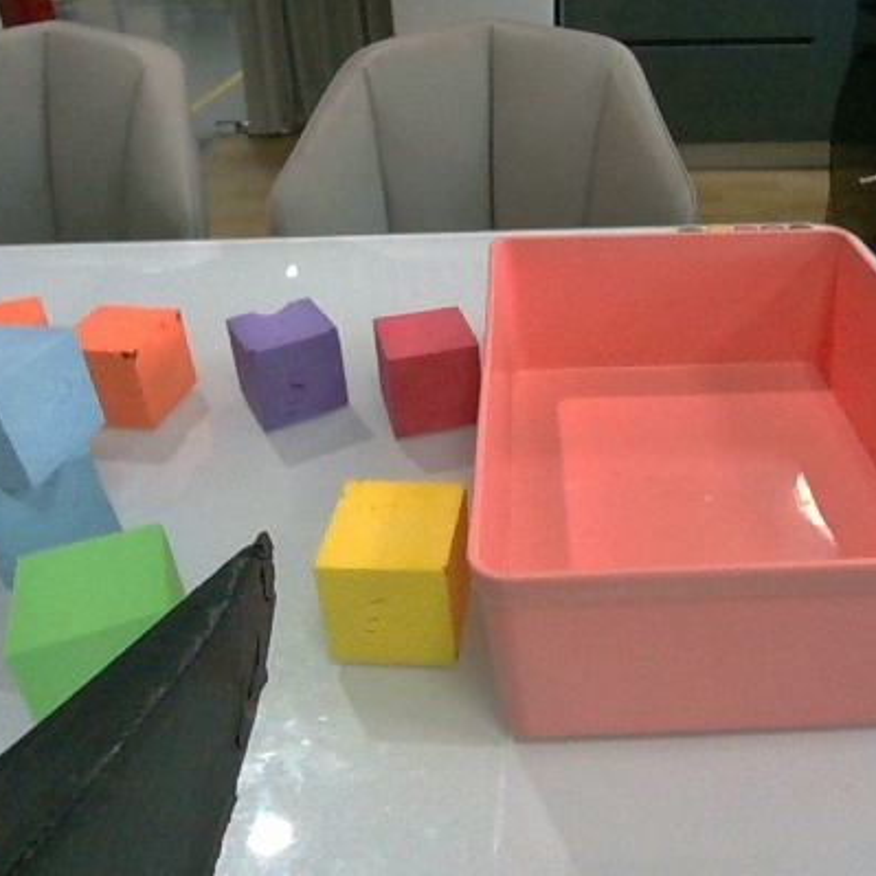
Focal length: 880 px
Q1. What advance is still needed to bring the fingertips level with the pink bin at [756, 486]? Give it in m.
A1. 0.34 metres from the fingertips.

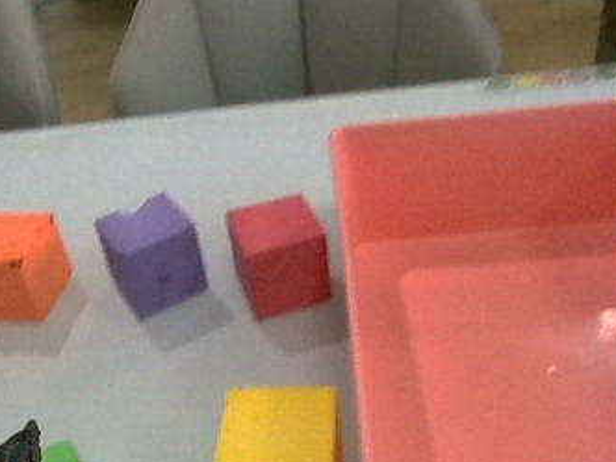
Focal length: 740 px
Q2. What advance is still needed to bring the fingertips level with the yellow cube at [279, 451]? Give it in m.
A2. 0.20 metres from the fingertips.

